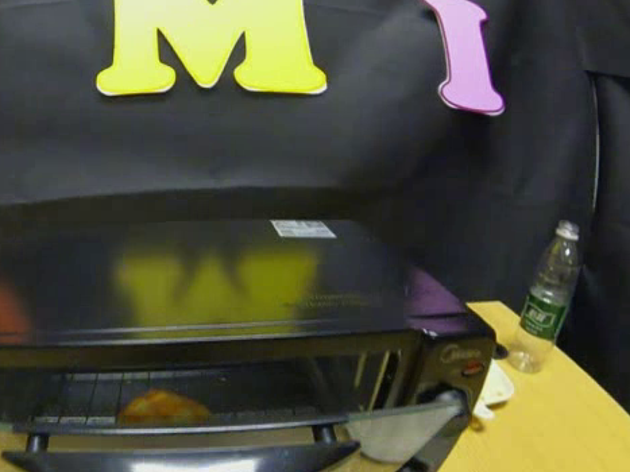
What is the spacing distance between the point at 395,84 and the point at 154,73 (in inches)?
14.12

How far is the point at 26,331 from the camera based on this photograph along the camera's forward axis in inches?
6.31

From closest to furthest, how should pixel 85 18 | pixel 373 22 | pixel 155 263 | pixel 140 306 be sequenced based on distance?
pixel 140 306, pixel 155 263, pixel 85 18, pixel 373 22

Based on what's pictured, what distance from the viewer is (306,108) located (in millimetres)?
603

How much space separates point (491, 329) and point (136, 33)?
565 mm

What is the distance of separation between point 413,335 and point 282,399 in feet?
0.526

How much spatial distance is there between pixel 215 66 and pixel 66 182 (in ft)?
0.890

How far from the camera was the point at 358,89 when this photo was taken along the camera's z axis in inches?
24.64

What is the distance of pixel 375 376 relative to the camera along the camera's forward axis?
0.229 meters

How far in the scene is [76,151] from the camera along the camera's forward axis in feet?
1.626

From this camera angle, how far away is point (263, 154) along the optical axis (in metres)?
0.592

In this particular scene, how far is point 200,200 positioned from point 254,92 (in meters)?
0.191

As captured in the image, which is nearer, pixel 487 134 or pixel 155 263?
pixel 155 263

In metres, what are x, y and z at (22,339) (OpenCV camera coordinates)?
(-0.129, 0.048, 0.153)

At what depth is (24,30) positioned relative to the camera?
435mm

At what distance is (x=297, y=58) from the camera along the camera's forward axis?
58.8 cm

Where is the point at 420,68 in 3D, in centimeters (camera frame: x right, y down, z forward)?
(19.2, -31.8, 65.3)

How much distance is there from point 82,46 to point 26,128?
0.152 m

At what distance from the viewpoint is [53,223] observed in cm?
49.6

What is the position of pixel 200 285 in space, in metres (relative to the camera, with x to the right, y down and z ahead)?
(-0.063, 0.030, 0.228)

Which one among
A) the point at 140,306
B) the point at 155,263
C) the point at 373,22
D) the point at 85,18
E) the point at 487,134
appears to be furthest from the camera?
the point at 487,134

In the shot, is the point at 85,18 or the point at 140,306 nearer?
the point at 140,306

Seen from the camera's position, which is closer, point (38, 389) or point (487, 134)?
point (38, 389)
